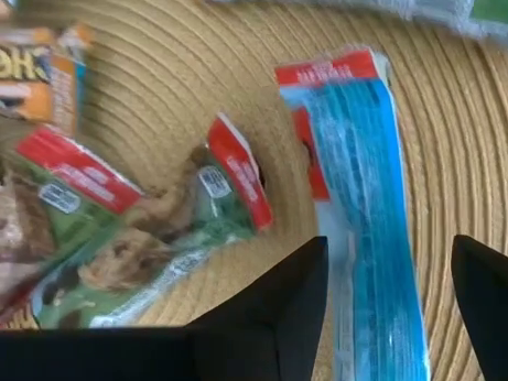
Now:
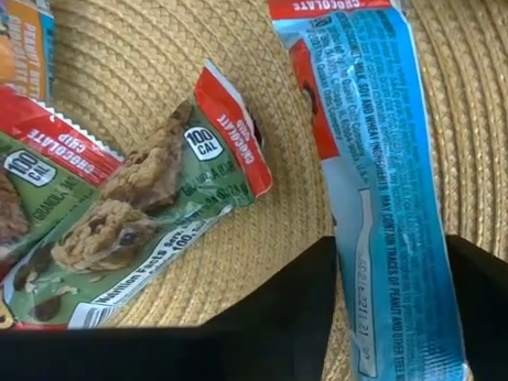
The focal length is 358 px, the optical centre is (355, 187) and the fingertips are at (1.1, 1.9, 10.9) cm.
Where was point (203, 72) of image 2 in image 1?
[215, 120]
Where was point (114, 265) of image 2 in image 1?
[131, 284]
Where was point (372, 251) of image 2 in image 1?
[354, 282]
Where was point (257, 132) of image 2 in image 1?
[261, 176]
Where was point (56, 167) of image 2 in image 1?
[82, 197]
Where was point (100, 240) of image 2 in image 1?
[123, 263]
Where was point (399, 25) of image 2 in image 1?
[383, 96]
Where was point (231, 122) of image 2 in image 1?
[239, 166]
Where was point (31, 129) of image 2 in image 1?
[62, 163]
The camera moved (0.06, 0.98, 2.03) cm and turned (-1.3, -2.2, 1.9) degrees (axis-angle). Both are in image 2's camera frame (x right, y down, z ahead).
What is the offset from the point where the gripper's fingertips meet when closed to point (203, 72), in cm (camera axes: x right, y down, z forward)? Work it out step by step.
Same point in image 1: (215, 120)
Lens distortion: small
With the camera's turn undone = (215, 120) rotated by (1.3, 2.2, -1.9) degrees = (228, 117)
Disparity in y = 117 - 72 = 45 px
Pixels from centre = 117 - 187 = -70 px
Depth = (focal length * move down - pixels from centre * move ahead) / disparity = (358 * 0.98 - (-70) * 2.03) / 45 = (350.84 - (-142.1)) / 45 = 492.94 / 45 = 11.0 cm
Right of the camera = (x - centre x) * depth / focal length = (203 - 355) * 11.0 / 358 = -4.7 cm
Down from the camera = (y - centre y) * depth / focal length = (72 - 187) * 11.0 / 358 = -3.5 cm
From the fingertips = (right, down, depth) - fingertips = (-4.7, -3.5, 11.0) - (1.1, 1.9, 10.9) = (-5.8, -5.4, 0.1) cm
If I closed now, would that point be between the fingertips? no
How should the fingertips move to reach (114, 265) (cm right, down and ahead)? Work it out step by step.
Same point in image 1: (131, 284)
Lens distortion: small
With the camera's turn undone = (131, 284) rotated by (1.3, 2.2, -1.9) degrees = (154, 280)
Disparity in x = 154 - 114 = 40 px
Pixels from centre = 154 - 355 = -201 px
Depth = (focal length * move right - pixels from centre * move ahead) / disparity = (358 * 0.06 - (-201) * 2.03) / 40 = (21.48 - (-408.03)) / 40 = 429.51 / 40 = 10.7 cm
Right of the camera = (x - centre x) * depth / focal length = (114 - 355) * 10.7 / 358 = -7.2 cm
Down from the camera = (y - centre y) * depth / focal length = (265 - 187) * 10.7 / 358 = 2.3 cm
From the fingertips = (right, down, depth) - fingertips = (-7.2, 2.3, 10.7) - (1.1, 1.9, 10.9) = (-8.3, 0.4, -0.2) cm
If I closed now, would that point be between the fingertips? no
